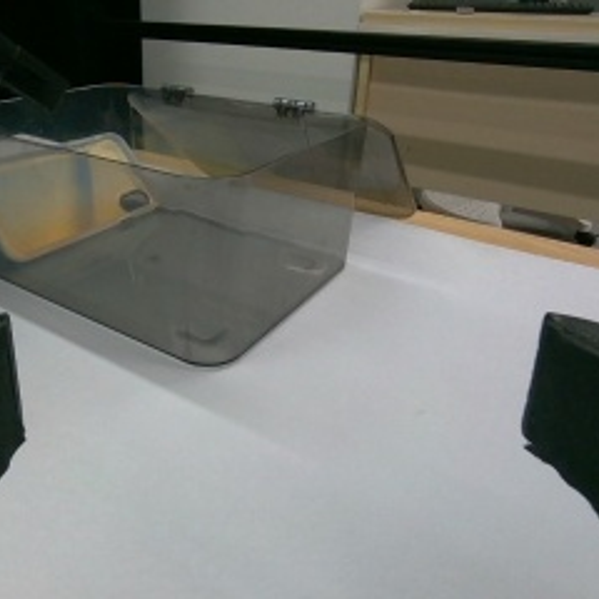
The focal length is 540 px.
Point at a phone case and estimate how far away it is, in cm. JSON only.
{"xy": [43, 193], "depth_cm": 28.4}
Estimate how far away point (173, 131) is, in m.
0.431
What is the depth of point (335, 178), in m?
0.308
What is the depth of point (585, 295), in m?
0.342
